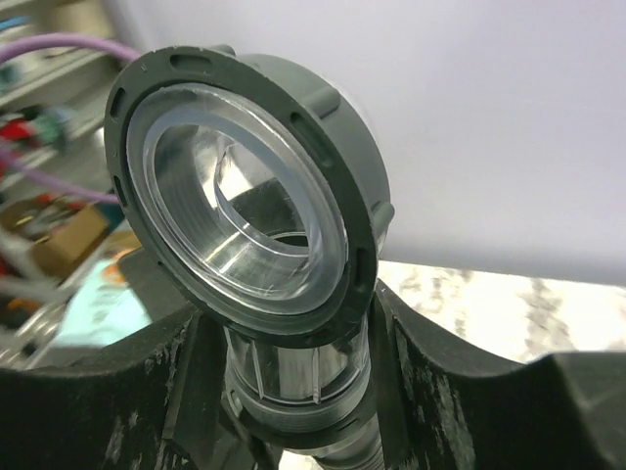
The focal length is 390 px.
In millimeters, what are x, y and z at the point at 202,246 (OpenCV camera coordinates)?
(-31, 3, 106)

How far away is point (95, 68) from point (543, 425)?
3184 mm

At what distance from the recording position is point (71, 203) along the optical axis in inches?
80.18

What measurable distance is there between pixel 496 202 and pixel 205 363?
63.6cm

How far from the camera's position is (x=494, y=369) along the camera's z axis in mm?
63

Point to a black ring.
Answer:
(337, 127)

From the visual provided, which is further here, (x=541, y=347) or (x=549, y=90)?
(x=541, y=347)

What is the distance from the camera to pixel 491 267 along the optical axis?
2.420 ft

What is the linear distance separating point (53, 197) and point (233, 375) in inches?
95.09

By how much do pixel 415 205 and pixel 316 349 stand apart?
609 mm

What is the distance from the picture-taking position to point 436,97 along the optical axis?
55.4 cm

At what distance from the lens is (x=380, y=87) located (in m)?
0.57

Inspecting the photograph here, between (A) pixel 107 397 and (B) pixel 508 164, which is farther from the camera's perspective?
(B) pixel 508 164

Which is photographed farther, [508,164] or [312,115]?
[508,164]

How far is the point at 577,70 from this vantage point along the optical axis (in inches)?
18.91

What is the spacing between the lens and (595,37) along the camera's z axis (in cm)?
45.3

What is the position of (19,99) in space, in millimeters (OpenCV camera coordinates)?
(-1577, -732, 2018)

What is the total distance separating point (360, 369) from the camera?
0.13 meters
